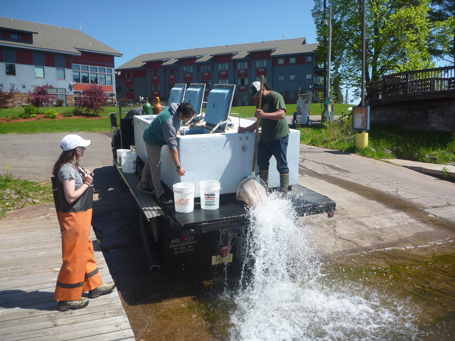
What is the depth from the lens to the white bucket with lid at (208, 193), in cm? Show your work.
Edge pixels: (210, 180), (210, 209)
Actual size parallel to the image plane ≈ 35.8 cm
Apparent size = 209 - 180 = 29 px
Focal length ≈ 360 px
Distance from the camera = focal length · actual size / apparent size = 360 · 35.8 / 29 = 444.4 cm
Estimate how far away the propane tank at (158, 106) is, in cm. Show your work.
Edge pixels: (157, 96), (157, 114)
Actual size parallel to the image plane ≈ 41.3 cm
Apparent size = 114 - 96 = 18 px
Distance from the camera = focal length · actual size / apparent size = 360 · 41.3 / 18 = 826.0 cm
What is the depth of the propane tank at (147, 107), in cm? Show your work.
Edge pixels: (146, 98), (147, 114)
Actual size parallel to the image plane ≈ 37.9 cm
Apparent size = √((147 - 146)² + (114 - 98)²) = 16 px
Distance from the camera = focal length · actual size / apparent size = 360 · 37.9 / 16 = 852.8 cm
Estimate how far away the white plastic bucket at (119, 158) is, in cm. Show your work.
Edge pixels: (121, 148), (121, 166)
Actual size parallel to the image plane ≈ 35.4 cm
Apparent size = 166 - 148 = 18 px
Distance from the camera = focal length · actual size / apparent size = 360 · 35.4 / 18 = 708.0 cm
